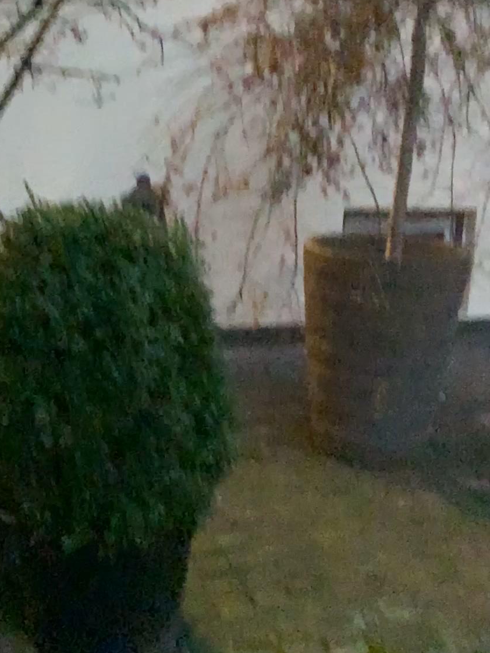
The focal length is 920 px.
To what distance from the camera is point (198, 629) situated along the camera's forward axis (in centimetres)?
217

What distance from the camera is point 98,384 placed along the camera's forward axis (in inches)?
71.4

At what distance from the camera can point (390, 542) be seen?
2.63m

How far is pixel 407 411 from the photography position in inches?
125

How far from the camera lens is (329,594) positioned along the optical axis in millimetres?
2405

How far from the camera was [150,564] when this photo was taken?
2.07 m

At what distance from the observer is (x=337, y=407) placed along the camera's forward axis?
10.5ft

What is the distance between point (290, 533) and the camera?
2.63 meters

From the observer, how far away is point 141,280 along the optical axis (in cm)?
184

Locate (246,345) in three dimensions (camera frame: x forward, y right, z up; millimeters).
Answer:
(4228, 6, -88)
